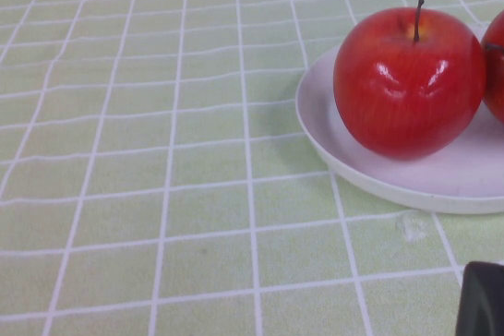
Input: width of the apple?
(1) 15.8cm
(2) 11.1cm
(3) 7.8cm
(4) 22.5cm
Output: (3)
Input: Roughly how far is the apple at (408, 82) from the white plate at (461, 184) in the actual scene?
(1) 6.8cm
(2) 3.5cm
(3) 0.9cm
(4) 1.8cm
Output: (1)
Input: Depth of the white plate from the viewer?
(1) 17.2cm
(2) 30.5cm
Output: (2)
